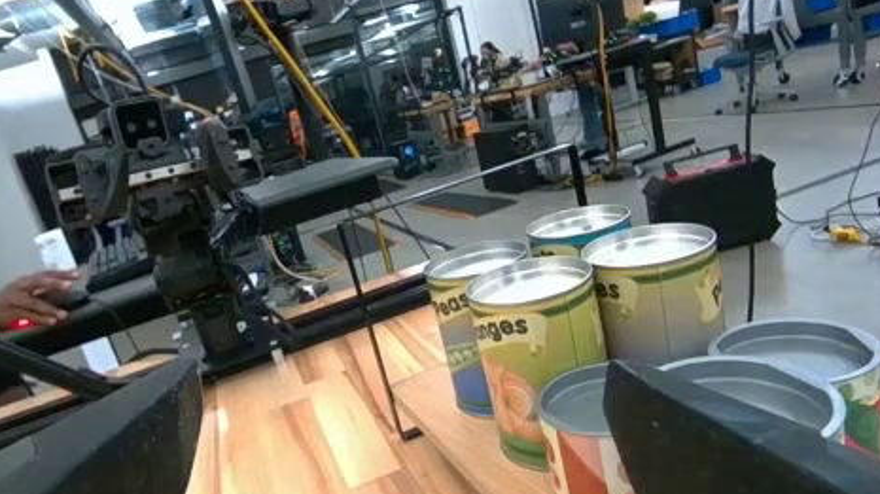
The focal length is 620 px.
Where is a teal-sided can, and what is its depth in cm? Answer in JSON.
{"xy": [568, 228], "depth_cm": 41.4}
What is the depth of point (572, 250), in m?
0.40
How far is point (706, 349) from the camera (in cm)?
31.2
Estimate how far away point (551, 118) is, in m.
4.54
